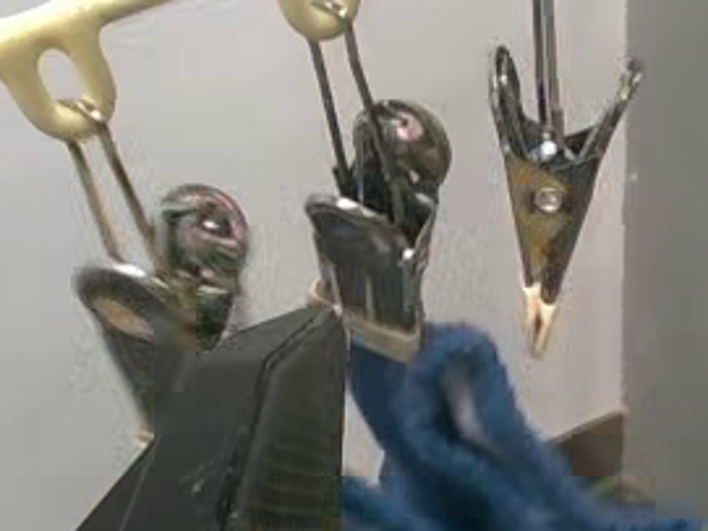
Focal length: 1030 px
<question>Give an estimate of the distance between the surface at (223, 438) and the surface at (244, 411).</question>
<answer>Close to 0.003 m.</answer>
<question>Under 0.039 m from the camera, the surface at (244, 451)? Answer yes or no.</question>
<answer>no</answer>
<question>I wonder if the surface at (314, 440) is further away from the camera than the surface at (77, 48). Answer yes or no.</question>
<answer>no</answer>
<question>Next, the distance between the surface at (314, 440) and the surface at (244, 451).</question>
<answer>approx 0.015 m</answer>
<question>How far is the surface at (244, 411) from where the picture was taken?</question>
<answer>Maybe 0.081 m.</answer>
